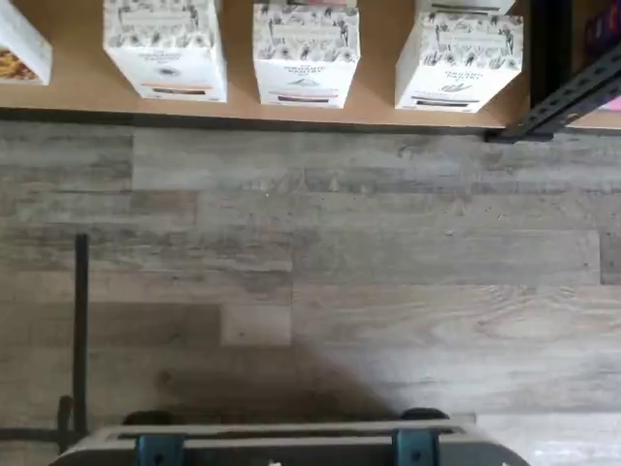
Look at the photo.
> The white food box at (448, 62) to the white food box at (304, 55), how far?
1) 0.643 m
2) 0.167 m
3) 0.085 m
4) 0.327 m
2)
